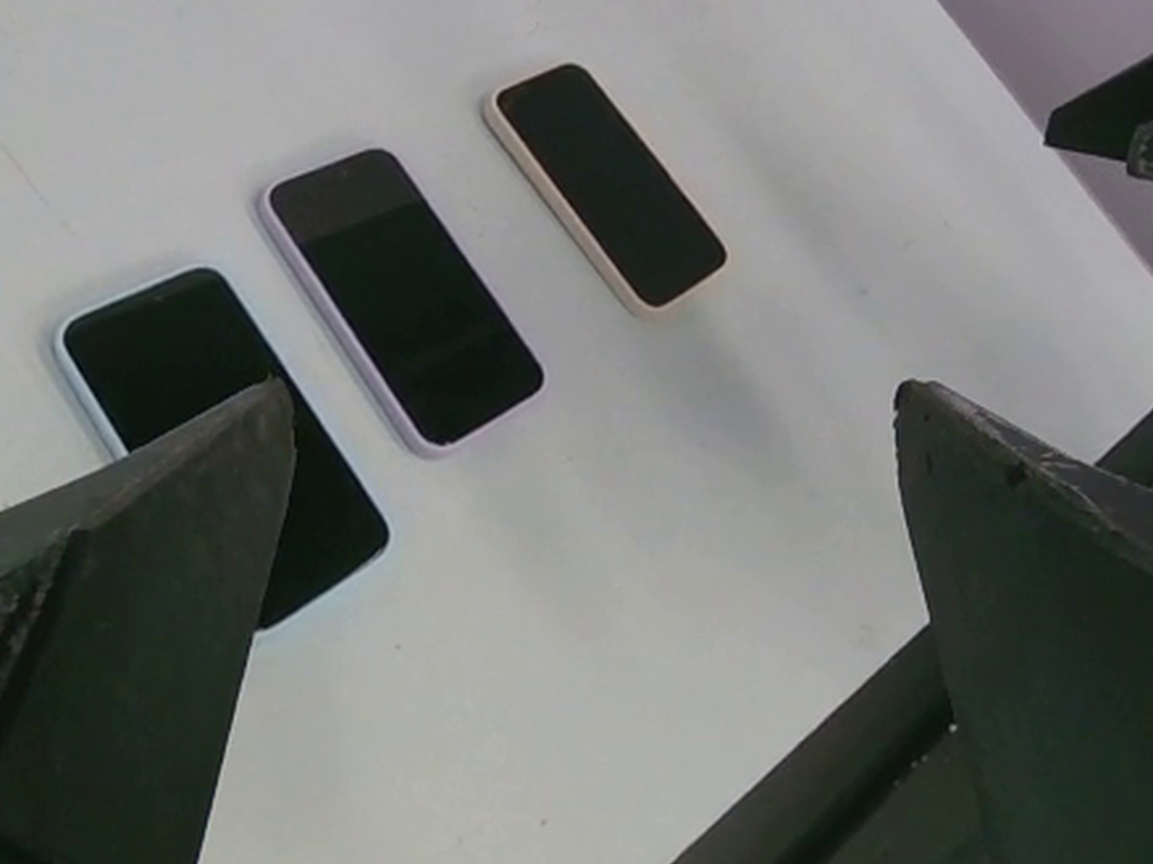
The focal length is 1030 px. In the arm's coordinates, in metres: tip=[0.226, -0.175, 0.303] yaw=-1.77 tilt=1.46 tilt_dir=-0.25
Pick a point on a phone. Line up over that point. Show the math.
Phone: at (432, 342)
Going straight down, the gripper lands at: (276, 729)
Offset right in the picture ≈ 0.040 m
Offset up in the picture ≈ 0.164 m
Picture right, in the arm's axes = (cos(yaw), sin(yaw)) = (cos(-1.77), sin(-1.77)) = (-0.198, -0.980)
Picture up, in the arm's axes = (-sin(yaw), cos(yaw)) = (0.980, -0.198)
Move = offset right × picture right + offset up × picture up = 0.040 × (-0.198, -0.980) + 0.164 × (0.980, -0.198) = (0.153, -0.072) m
Target = tip + move = (0.226, -0.175) + (0.153, -0.072) = (0.379, -0.247) m
Distance to move = √(0.153² + (-0.072)²) = 0.169 m
Lined up before moving (within 0.02 m)? 0.169 ≥ 0.02, so no
